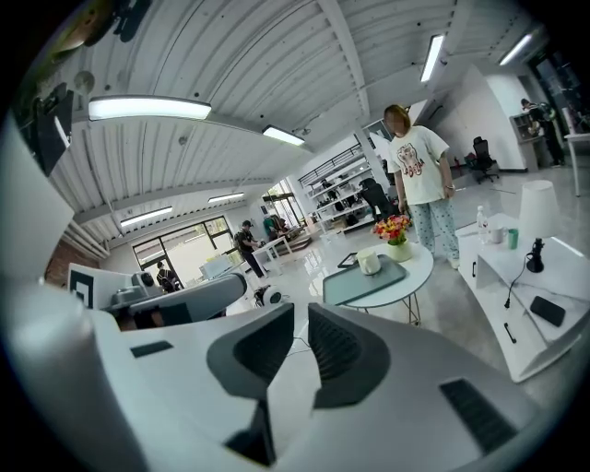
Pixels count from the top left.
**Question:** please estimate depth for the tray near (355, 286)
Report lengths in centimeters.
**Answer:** 51.2 cm.

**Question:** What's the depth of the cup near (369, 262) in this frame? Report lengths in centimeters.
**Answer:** 51.8 cm.

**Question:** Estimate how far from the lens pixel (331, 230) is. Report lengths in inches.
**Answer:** 152.9 in.

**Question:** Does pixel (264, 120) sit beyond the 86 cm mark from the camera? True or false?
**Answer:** True.

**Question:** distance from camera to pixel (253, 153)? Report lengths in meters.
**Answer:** 2.892 m.

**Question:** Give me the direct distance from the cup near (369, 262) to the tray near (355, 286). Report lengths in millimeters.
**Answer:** 111 mm.

